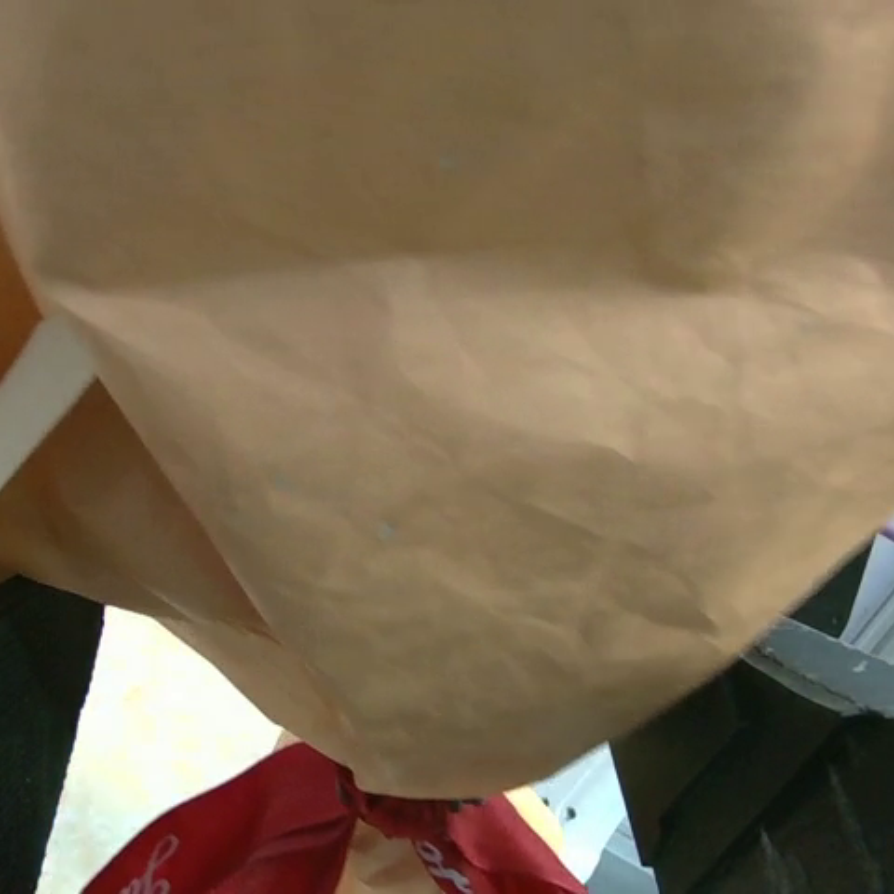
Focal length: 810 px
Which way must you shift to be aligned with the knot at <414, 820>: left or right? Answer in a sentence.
In the photo, the knot at <414, 820> is found to the right of the gripper.
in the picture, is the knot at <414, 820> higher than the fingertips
No.
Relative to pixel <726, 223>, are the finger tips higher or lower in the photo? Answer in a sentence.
In the photo, the finger tips appear lower than pixel <726, 223>.
